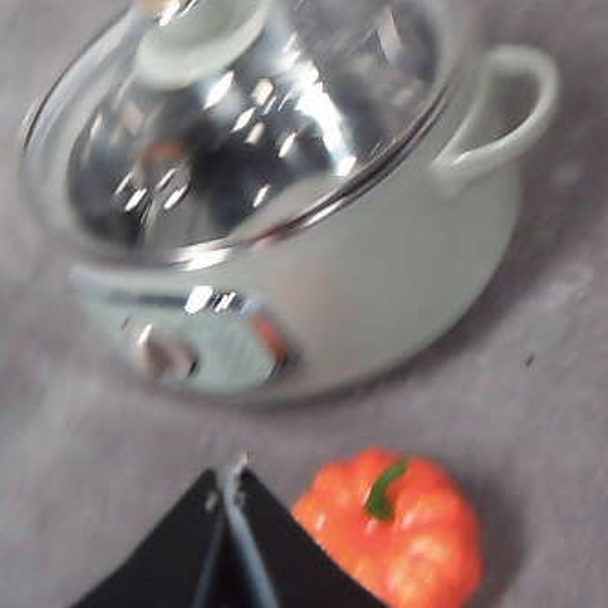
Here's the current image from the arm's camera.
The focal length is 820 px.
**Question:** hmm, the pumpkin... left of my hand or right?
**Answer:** right

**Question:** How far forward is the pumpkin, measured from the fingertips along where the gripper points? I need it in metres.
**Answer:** 0.166m

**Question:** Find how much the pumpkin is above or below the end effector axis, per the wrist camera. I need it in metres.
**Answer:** down 0.124m

